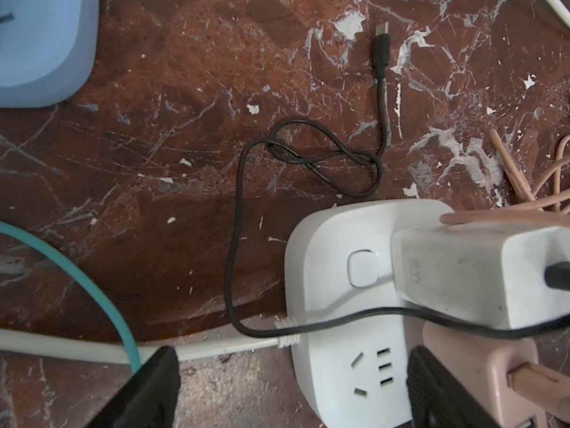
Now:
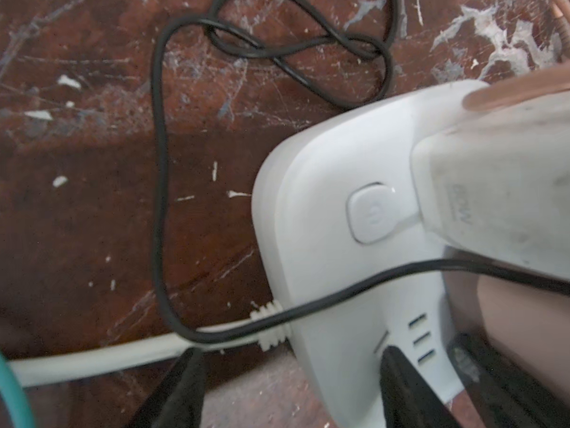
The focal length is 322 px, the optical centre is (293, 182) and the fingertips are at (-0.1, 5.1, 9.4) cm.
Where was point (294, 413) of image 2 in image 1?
[298, 409]
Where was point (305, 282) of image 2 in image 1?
[317, 308]
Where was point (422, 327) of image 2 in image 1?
[386, 358]
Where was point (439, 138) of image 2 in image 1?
[408, 231]
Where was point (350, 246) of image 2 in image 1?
[347, 288]
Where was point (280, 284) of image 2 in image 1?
[298, 307]
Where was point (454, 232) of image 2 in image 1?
[411, 290]
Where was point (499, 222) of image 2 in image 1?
[434, 283]
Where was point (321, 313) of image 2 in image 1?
[321, 331]
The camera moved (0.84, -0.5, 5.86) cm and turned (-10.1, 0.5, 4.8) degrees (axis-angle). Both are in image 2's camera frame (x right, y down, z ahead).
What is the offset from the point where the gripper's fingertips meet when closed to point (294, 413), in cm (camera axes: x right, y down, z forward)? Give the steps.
In image 1: (298, 409)
Lens distortion: small
Without the rotation = (298, 409) rotated by (10.1, -0.5, -4.8) degrees = (310, 332)
Shift in y = 332 - 413 = -81 px
Pixels from centre = 332 - 182 = 150 px
Depth = (focal length * move down - pixels from centre * move ahead) / shift = (322 * (-0.5) - 150 * 5.86) / (-81) = (-161 - 879) / (-81) = -1040 / (-81) = 12.8 cm
Right of the camera ≈ 0.1 cm
Down from the camera ≈ 8.6 cm
From the fingertips = (right, down, depth) - fingertips = (0.1, 8.6, 12.8) - (-0.1, 5.1, 9.4) = (0.2, 3.5, 3.4) cm
Between the fingers? no
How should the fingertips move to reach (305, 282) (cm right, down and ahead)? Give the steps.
In image 1: (317, 308)
Lens distortion: small, but non-square pixels can throw off triangulation
Depth ≈ 8.8 cm
Right of the camera ≈ 0.3 cm
Down from the camera ≈ 2.5 cm
From the fingertips = (right, down, depth) - fingertips = (0.3, 2.5, 8.8) - (-0.1, 5.1, 9.4) = (0.4, -2.6, -0.6) cm
Between the fingers? no
